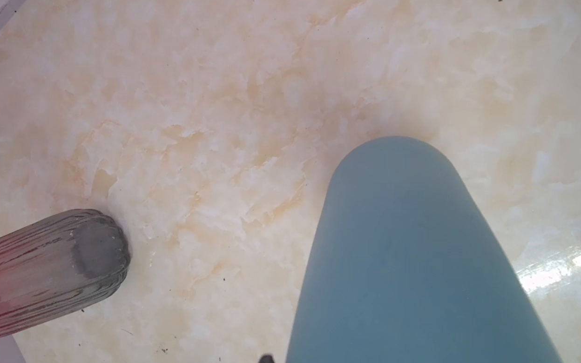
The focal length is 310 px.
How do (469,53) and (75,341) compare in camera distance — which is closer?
(469,53)

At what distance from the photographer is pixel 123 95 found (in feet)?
1.15

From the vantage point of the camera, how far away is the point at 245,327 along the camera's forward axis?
0.34 m

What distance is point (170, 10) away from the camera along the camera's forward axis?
0.33 metres

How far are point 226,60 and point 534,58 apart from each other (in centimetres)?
26.5

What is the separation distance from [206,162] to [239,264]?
0.353 ft

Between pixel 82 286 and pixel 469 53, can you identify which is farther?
pixel 82 286

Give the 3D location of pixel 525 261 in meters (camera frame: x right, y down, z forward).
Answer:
(0.198, 0.063, 0.264)

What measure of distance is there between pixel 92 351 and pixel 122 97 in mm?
307

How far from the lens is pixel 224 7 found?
1.023ft

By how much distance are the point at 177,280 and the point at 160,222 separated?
6.5cm

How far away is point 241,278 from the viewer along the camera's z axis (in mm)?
333

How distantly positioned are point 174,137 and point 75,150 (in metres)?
0.14

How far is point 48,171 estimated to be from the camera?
1.274 feet

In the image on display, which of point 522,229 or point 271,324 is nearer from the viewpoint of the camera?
point 522,229

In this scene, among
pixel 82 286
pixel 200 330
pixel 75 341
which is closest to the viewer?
pixel 82 286

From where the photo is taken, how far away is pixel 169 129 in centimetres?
33.9

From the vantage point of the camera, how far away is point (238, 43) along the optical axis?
312 mm

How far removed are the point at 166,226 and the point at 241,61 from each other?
0.616 feet

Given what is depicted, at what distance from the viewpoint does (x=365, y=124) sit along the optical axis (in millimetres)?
287

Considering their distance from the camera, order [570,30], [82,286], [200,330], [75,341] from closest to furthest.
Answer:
[570,30]
[82,286]
[200,330]
[75,341]

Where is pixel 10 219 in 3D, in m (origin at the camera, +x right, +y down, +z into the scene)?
(-0.378, 0.049, 0.413)

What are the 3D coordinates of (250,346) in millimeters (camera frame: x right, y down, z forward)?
(-45, 170, 338)
